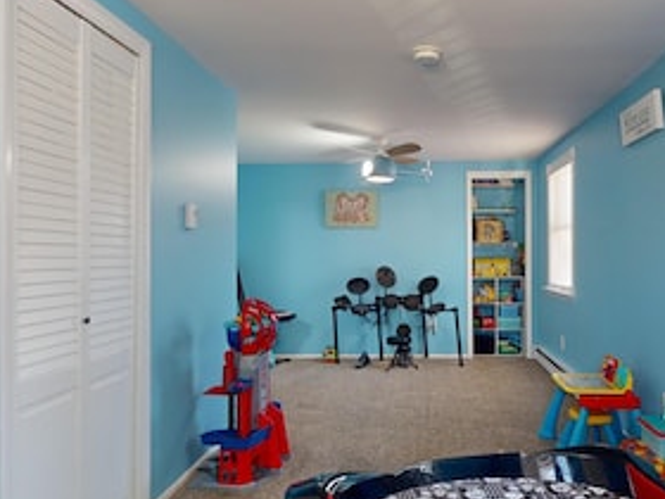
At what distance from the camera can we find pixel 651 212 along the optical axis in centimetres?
317

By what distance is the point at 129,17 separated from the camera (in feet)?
8.98

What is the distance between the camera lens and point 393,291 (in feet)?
22.4

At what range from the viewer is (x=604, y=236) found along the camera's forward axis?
4082 mm

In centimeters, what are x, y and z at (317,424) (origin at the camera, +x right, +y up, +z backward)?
(-7, -134, -426)

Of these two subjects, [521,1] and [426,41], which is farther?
[426,41]

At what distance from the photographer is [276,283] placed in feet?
23.2

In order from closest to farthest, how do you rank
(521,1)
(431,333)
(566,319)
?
(521,1)
(566,319)
(431,333)

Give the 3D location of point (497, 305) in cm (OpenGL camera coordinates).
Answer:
(220, -73, -684)

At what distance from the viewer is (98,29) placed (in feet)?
8.27

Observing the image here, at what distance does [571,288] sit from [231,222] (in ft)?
10.8

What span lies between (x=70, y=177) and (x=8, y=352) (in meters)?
0.72

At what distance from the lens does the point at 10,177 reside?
6.59 ft

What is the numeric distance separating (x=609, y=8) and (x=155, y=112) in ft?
7.57

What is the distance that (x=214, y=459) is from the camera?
3.58 metres

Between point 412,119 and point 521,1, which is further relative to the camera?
point 412,119

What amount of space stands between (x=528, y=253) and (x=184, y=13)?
17.0 ft

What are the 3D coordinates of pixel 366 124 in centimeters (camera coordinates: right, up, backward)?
(36, 111, -487)

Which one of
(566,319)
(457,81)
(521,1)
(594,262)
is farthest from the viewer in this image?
(566,319)

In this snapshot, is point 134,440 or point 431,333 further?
point 431,333

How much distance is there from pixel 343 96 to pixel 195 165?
1253 millimetres

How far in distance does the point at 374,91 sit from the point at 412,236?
317 cm

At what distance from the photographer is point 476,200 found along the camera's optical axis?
6990 millimetres
